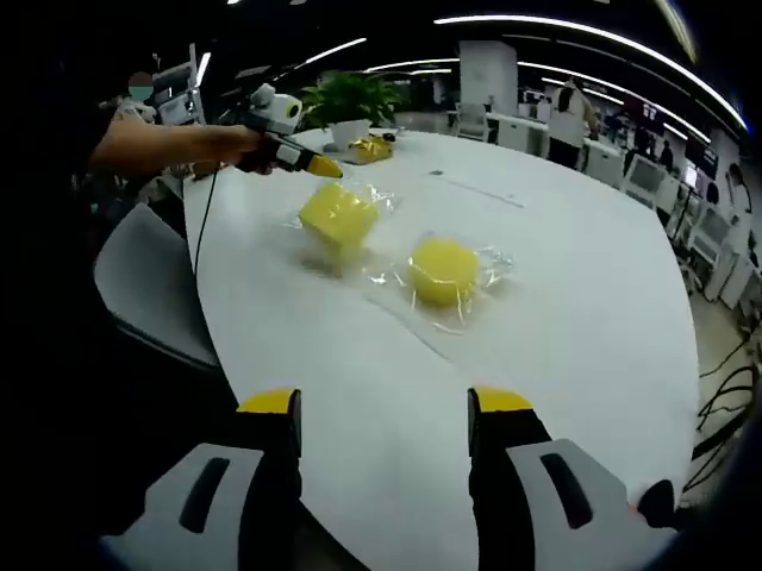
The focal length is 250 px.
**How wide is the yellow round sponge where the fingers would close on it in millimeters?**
71 mm

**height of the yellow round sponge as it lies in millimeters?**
41 mm

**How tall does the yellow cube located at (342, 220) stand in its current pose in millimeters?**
79 mm

